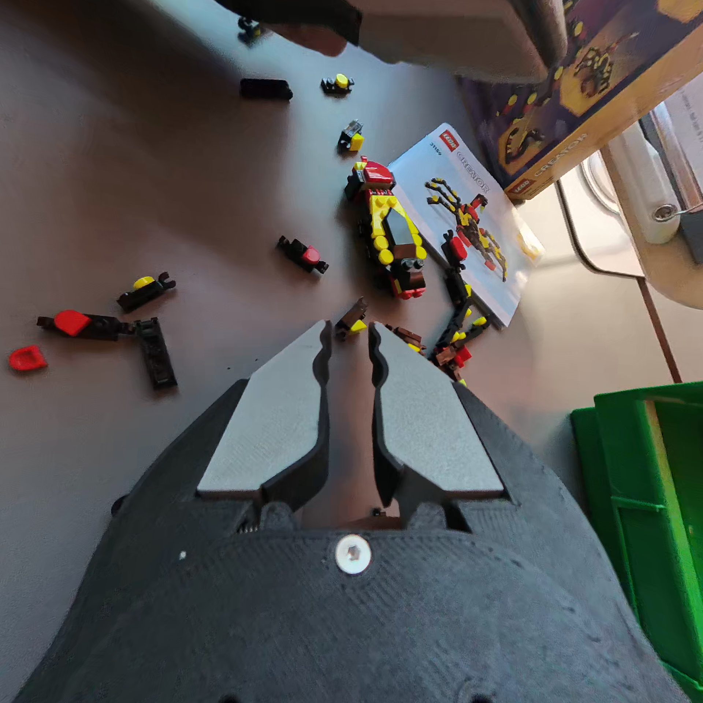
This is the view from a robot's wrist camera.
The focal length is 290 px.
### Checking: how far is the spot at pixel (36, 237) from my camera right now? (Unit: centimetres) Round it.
11 centimetres

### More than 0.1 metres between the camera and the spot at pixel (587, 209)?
yes

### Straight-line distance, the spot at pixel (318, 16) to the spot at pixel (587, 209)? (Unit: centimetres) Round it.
33 centimetres

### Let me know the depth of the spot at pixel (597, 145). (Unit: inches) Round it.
8 inches

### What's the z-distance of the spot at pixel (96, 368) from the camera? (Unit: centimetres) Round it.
11 centimetres

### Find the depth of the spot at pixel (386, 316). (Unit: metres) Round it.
0.17 metres

